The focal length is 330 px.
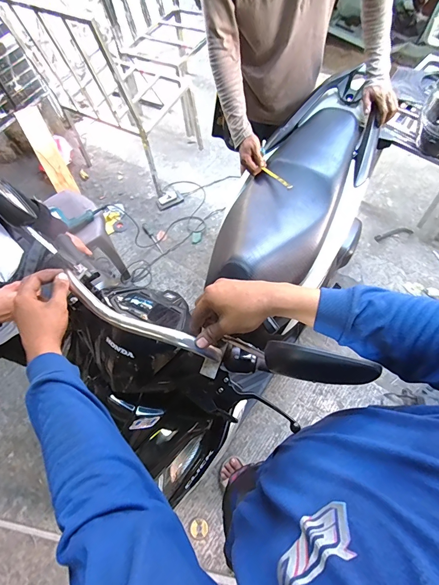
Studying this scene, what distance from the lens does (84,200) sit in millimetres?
1687

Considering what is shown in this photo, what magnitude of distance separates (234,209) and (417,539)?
101.9cm

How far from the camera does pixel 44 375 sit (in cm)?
43.8

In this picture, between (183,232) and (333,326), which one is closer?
(333,326)

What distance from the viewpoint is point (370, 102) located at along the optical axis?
104.9 cm

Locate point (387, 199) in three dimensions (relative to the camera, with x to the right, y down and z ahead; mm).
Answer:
(1030, -569, 2034)

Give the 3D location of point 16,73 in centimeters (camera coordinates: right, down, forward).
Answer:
(-115.5, -124.9, 189.5)

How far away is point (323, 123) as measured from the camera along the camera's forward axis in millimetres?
1125

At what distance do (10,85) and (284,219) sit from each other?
1793 mm

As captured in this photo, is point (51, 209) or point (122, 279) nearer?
point (51, 209)

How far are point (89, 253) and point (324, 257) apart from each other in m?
0.797

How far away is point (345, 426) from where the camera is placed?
37.8 cm

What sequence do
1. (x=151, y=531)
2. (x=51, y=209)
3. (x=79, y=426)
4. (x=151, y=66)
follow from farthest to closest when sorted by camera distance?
(x=151, y=66)
(x=51, y=209)
(x=79, y=426)
(x=151, y=531)

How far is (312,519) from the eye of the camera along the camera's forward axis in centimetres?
24.9

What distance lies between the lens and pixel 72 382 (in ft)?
1.469

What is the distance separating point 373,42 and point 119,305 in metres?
1.113

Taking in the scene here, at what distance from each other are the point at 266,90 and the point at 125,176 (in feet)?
4.596

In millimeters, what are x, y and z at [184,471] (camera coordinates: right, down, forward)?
(-70, 356, 663)

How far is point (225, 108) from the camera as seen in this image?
107.6 centimetres

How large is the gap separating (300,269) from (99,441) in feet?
2.380

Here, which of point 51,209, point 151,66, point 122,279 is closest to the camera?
point 51,209

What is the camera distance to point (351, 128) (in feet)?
3.558

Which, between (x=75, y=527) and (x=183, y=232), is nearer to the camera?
(x=75, y=527)
